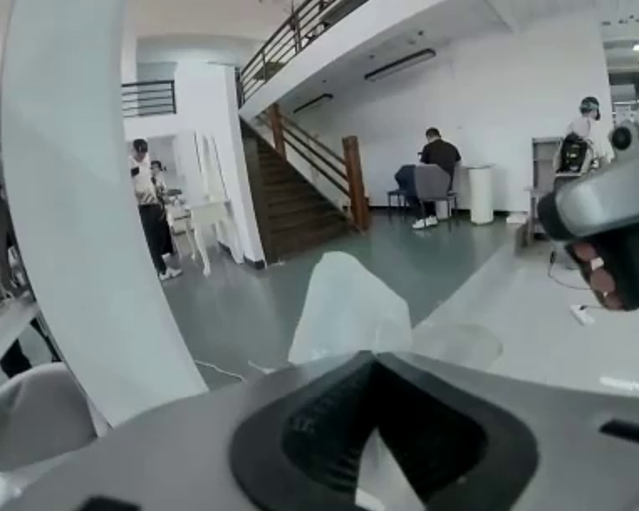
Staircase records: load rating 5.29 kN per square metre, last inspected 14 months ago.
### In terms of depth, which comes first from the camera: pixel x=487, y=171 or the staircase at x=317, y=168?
Pixel x=487, y=171

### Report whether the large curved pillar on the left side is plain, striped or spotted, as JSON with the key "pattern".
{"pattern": "plain"}

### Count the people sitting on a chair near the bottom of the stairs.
One person

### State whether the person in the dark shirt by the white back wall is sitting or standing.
The person in the dark shirt is sitting.

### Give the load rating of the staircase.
5.29 kN per square metre

